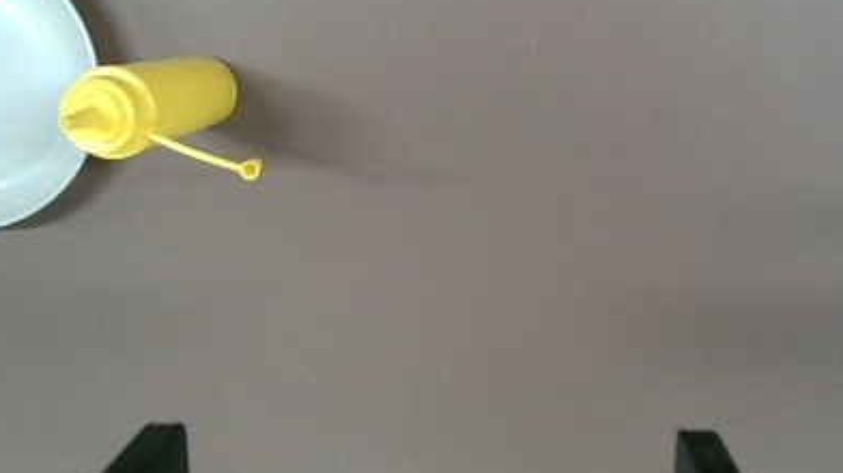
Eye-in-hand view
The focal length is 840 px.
In this wrist-cam shot, is the yellow squeeze bottle on the left or the right side of the fingers? -> left
Forward distance along the approach axis, fingertips to the yellow squeeze bottle? I need it in millimeters. -> approximately 254 mm
wrist view, how much up or down to line the jaws with the yellow squeeze bottle? I need it in millimeters. -> 48 mm up
